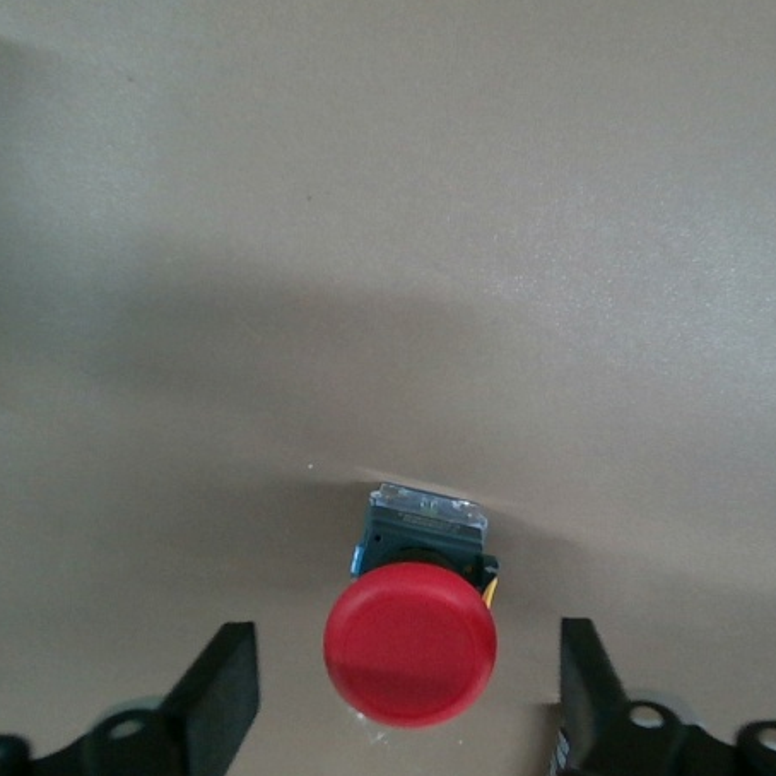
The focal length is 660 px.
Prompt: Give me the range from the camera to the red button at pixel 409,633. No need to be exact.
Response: 6 in or so.

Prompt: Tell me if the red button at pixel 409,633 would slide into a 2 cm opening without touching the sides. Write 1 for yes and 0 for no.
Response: 0

